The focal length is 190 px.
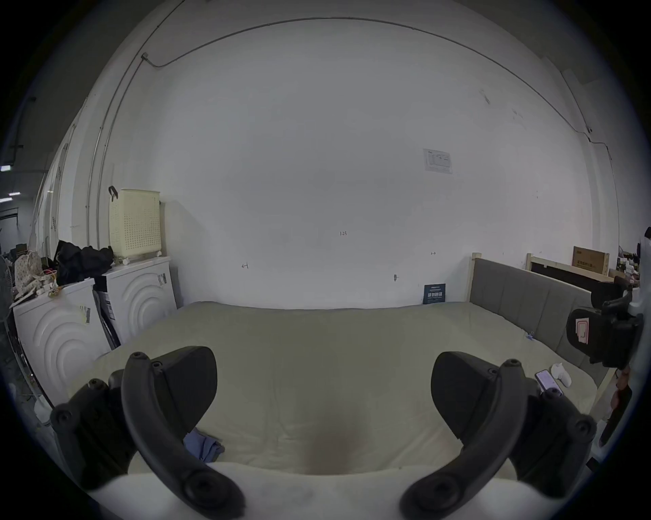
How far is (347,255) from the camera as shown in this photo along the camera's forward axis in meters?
1.17

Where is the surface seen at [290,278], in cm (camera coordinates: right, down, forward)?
(-22.6, 11.4, 120.8)

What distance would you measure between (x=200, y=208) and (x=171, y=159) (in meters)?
0.59

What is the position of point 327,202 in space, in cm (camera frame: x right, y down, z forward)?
(0.7, -35.0, 112.6)

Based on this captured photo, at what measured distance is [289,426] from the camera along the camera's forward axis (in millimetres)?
374

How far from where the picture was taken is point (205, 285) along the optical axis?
124.5 cm

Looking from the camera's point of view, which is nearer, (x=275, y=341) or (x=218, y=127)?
(x=275, y=341)

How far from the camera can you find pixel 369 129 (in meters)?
1.03

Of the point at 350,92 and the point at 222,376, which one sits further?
the point at 350,92

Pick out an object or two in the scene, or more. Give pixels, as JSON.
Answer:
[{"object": "cream basket", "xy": [133, 224]}, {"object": "crumpled blue garment", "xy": [204, 445]}, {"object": "grey padded headboard", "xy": [528, 306]}, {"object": "phone", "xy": [544, 380]}]

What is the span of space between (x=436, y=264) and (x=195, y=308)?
165.4 centimetres

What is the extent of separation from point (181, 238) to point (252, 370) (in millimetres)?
1176

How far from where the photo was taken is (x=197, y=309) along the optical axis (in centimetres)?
107.5

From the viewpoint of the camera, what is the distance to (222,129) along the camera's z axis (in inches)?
41.43

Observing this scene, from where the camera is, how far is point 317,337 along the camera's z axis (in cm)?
83.9

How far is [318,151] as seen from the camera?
3.520ft

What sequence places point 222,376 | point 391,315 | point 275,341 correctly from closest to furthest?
point 222,376 → point 275,341 → point 391,315

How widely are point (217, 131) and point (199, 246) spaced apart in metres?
0.87
